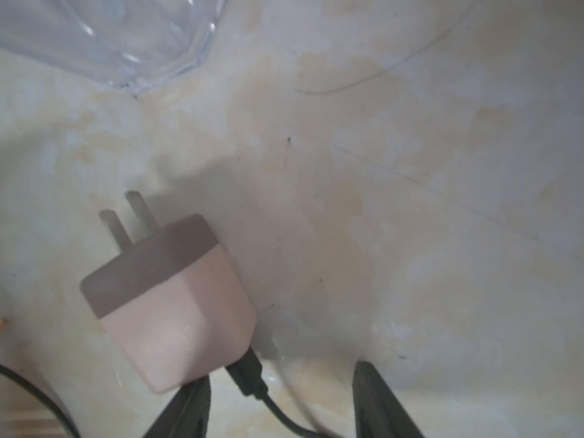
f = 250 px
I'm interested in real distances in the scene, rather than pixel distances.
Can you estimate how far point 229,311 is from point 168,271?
distance from point 168,271 to point 229,311 is roughly 0.022 meters
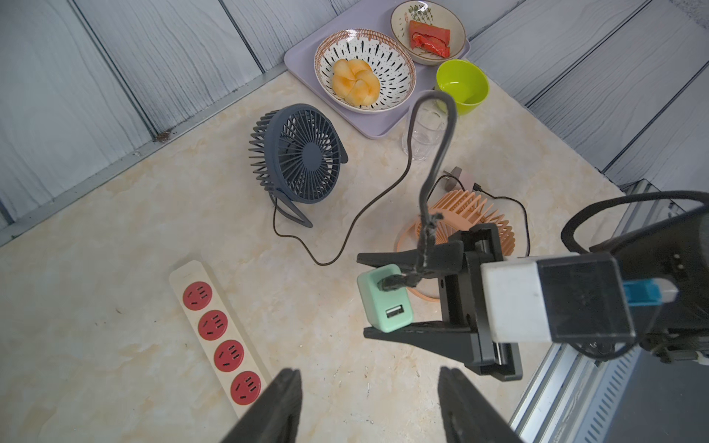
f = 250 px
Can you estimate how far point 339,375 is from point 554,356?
distance from point 554,356 to point 339,375 is roughly 0.358 meters
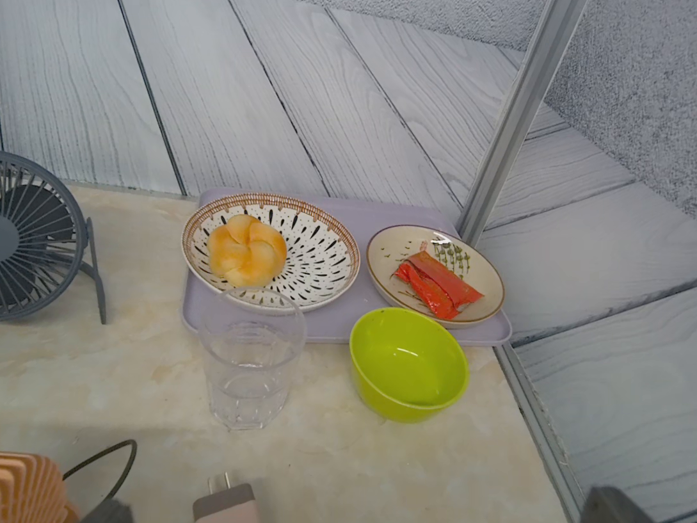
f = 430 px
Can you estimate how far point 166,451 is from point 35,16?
distance from point 35,16 to point 166,451 is roughly 0.484 meters
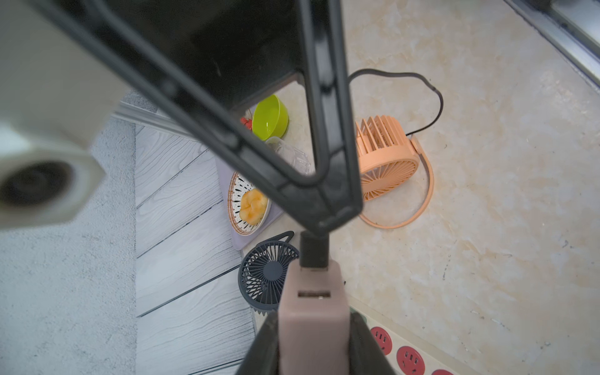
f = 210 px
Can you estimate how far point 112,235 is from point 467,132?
distance from point 467,132 to point 112,235 is roughly 0.716 meters
